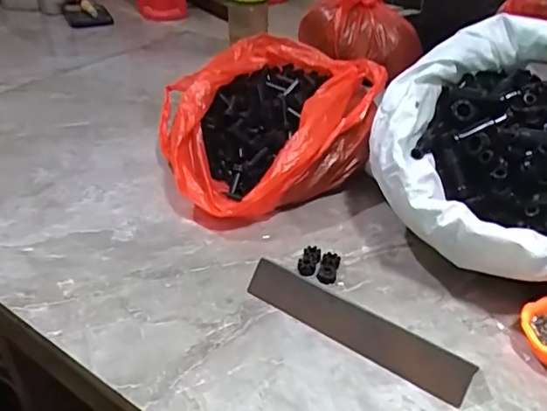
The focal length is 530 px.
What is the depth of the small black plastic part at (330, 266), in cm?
53.9
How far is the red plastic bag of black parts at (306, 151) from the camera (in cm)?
67.5
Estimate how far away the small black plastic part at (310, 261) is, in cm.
54.8
